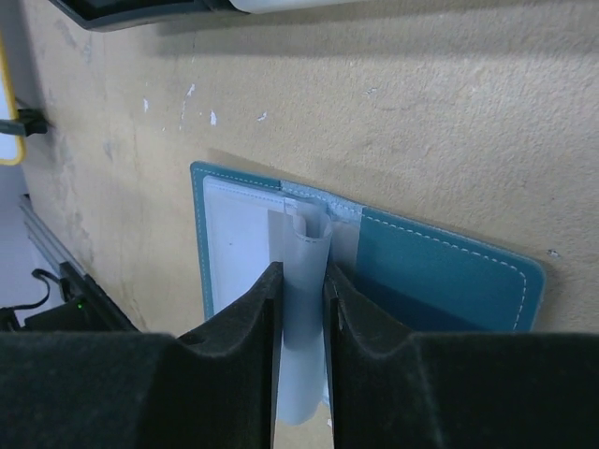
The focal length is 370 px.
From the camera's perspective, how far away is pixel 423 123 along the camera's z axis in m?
0.110

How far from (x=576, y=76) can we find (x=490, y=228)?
42 millimetres

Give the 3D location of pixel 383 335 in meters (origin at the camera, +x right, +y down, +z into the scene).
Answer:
(0.016, 0.022, 0.076)

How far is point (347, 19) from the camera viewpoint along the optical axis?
0.386ft

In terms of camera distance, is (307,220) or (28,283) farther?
(28,283)

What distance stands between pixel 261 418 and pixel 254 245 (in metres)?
0.100

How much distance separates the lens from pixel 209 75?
0.174 m

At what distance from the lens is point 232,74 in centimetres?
16.3

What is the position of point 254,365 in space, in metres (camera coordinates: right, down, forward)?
(-0.010, 0.026, 0.071)

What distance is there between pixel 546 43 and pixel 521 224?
0.045 meters

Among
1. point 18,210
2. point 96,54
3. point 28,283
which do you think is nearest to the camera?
point 96,54

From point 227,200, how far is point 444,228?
10.2cm

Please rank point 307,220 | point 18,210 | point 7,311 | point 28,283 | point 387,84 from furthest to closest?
point 28,283 > point 18,210 > point 7,311 > point 307,220 > point 387,84

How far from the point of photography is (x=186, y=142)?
204 millimetres

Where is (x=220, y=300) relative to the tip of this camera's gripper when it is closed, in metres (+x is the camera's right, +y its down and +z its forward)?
(-0.048, 0.025, 0.062)

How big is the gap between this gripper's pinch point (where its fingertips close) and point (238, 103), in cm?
8.0

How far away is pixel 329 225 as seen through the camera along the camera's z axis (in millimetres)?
135

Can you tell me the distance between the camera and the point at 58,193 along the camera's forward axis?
430 millimetres

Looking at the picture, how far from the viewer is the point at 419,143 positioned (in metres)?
0.113

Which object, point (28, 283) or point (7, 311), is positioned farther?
point (28, 283)

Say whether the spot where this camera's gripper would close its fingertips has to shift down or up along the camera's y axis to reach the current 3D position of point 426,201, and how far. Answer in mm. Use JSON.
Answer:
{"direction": "up", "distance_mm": 25}

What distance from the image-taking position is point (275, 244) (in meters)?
0.163

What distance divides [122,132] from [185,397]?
261 millimetres

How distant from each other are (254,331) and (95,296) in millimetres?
408

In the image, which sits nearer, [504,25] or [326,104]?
[504,25]

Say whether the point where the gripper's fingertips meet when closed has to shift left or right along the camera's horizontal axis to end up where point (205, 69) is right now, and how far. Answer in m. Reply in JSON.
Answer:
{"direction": "left", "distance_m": 0.047}

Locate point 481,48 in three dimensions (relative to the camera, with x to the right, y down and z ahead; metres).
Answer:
(0.046, -0.047, 0.094)
